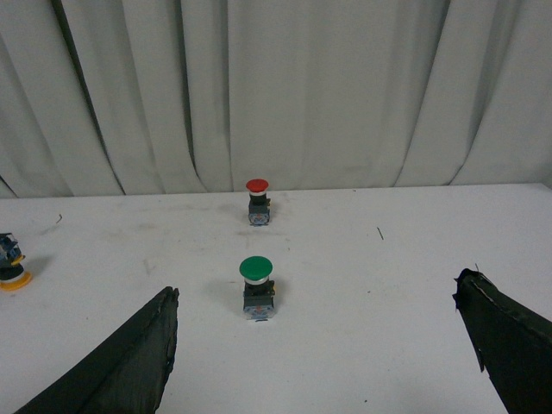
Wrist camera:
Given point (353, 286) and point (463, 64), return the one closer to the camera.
point (353, 286)
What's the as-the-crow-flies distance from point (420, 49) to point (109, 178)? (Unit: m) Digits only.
0.615
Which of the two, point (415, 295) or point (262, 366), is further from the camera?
point (415, 295)
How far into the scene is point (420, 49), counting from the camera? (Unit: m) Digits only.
0.547
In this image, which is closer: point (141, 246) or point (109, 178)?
point (141, 246)
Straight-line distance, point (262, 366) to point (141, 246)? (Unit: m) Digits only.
0.304
